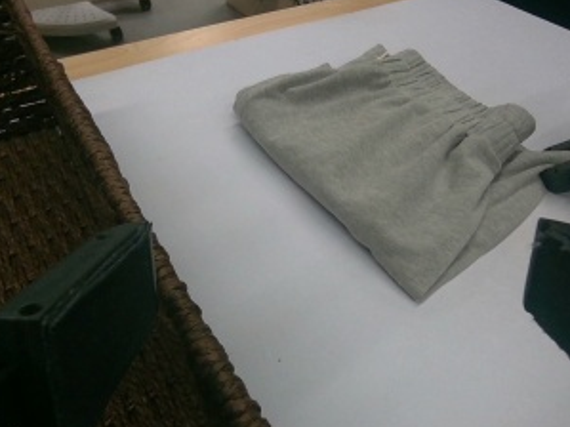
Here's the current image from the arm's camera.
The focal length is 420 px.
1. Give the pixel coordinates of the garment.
<395, 161>
